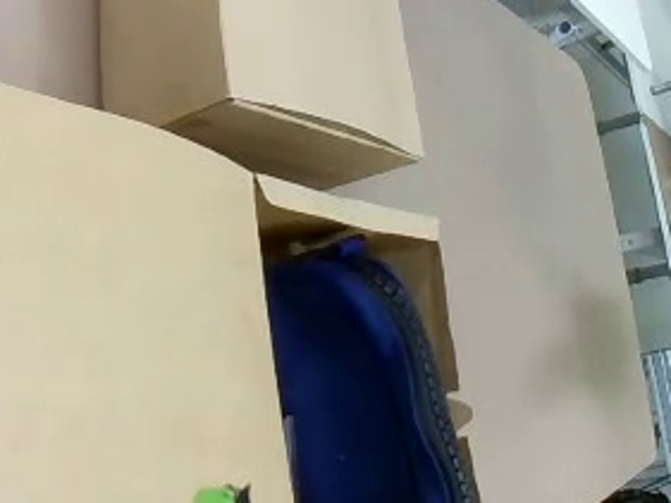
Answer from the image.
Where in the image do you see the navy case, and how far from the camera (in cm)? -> (x=371, y=437), 44.5 cm
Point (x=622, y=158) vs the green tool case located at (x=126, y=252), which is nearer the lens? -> I'd need a view that shows the green tool case, and this one doesn't.
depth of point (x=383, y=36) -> 50.8 cm from the camera.
